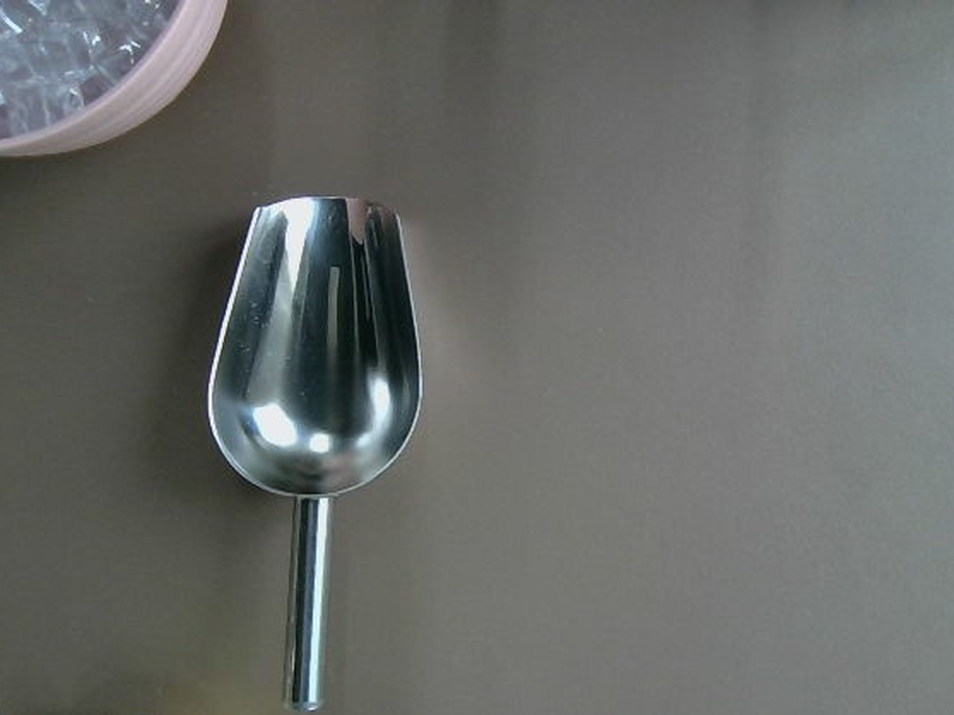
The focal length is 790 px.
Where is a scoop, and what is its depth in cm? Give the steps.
Position in the image: (317, 375)
Opposite edges: (211, 425), (383, 468)
Size in the image = sqrt((383 - 211)^2 + (468 - 425)^2) = 177 px
Real size ≈ 8.0 cm
Distance = focal length * real size / size in the image = 790 * 8.0 / 177 = 35.7 cm
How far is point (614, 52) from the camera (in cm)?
39.1
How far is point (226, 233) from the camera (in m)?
0.40
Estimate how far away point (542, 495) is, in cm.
40.3
